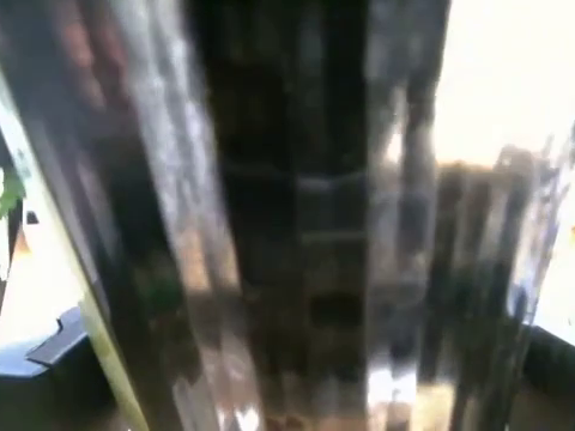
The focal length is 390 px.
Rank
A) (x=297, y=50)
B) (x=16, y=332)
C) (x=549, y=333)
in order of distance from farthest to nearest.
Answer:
1. (x=16, y=332)
2. (x=549, y=333)
3. (x=297, y=50)

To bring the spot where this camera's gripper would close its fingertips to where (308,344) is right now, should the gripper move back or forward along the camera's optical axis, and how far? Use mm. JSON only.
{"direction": "back", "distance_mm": 54}

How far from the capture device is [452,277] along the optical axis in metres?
0.054

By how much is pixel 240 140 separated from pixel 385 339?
0.115 ft

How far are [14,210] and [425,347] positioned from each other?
24.44 inches

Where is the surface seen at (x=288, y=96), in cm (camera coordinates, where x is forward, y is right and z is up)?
(4.2, 0.0, 1.3)

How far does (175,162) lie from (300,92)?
0.055 ft

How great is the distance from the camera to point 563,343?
0.064m

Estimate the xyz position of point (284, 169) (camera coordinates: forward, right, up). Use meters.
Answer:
(0.045, 0.000, 0.005)

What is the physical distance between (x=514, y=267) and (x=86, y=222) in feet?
0.192

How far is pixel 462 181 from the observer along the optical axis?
0.158 ft

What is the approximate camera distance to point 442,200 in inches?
1.92

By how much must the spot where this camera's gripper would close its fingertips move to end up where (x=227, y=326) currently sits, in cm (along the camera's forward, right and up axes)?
(-5.4, -1.4, 0.3)

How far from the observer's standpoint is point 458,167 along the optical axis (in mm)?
47

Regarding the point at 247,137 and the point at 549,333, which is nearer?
the point at 247,137

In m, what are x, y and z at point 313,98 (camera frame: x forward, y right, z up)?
(0.042, 0.003, 0.013)

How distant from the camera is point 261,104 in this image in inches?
1.68

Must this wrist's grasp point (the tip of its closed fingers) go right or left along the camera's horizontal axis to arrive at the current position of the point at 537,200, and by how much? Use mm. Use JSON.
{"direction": "right", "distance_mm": 27}

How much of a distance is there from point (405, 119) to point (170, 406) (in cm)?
5.5

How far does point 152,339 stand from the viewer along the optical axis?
0.056 m

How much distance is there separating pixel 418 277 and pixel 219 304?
2.7 cm

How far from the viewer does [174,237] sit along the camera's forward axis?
0.050m

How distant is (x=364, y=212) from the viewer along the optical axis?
0.048 metres

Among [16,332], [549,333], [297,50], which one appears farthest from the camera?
[16,332]

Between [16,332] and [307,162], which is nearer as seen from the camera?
[307,162]

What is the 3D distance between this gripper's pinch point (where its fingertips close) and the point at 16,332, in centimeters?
52.3
